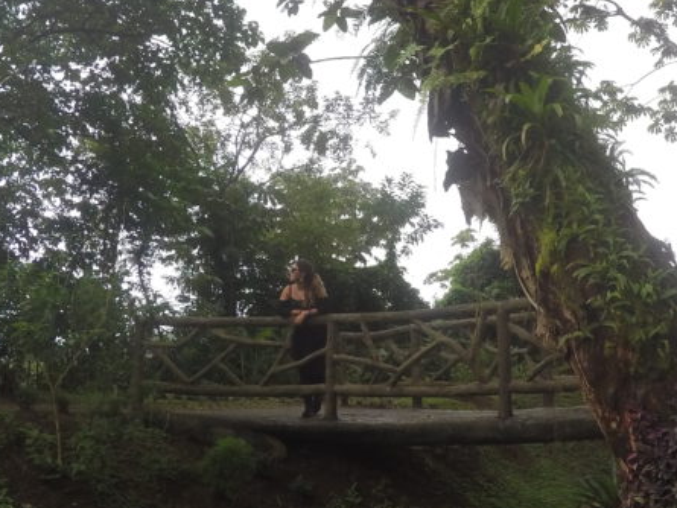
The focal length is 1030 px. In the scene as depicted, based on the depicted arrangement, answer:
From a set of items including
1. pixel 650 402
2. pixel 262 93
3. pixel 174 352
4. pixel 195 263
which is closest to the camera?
pixel 650 402

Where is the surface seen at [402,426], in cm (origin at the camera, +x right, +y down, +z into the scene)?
(51, 138, 828)

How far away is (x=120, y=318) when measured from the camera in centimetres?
789

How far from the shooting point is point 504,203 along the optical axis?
5.67m

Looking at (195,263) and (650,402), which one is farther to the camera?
(195,263)

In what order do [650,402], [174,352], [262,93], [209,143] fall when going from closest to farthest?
[650,402]
[262,93]
[174,352]
[209,143]

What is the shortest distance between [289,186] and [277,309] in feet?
8.72

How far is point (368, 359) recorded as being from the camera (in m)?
8.82

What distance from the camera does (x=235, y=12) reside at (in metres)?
11.0

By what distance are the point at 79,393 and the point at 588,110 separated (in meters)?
4.57

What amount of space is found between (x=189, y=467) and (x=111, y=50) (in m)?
4.45

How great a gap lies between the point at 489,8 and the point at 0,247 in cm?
595

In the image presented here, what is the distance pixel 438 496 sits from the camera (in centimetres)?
934

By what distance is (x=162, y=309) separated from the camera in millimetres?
9314

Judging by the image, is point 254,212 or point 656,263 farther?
point 254,212

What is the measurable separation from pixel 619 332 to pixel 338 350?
4.08m

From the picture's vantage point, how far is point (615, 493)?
6.33 metres

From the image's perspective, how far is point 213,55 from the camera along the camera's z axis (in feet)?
35.8

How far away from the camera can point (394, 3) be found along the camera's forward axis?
20.1ft

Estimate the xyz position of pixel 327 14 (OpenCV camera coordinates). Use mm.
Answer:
(-74, -1589, 6774)

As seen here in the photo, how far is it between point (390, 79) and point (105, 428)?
3316mm

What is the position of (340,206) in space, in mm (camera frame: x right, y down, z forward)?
(14, -744, 15889)

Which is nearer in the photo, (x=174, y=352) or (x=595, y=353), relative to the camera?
(x=595, y=353)
